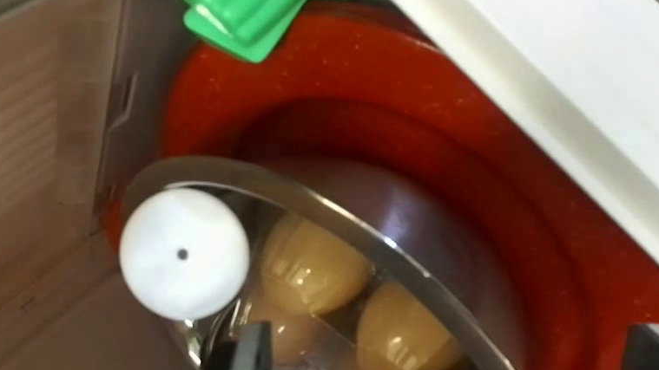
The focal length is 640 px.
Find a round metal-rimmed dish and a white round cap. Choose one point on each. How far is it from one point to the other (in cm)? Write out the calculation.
Round metal-rimmed dish: at (339, 191), depth ~ 19.6 cm
White round cap: at (184, 239), depth ~ 21.2 cm
Offset across the image ~ 5.3 cm
Depth offset = 21.2 - 19.6 = 1.6 cm
Distance = sqrt(offset across the image**2 + depth offset**2) = sqrt(5.3**2 + 1.6**2) = 5.5 cm
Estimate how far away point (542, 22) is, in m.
0.168
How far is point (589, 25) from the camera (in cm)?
17.4
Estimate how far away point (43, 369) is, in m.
0.365
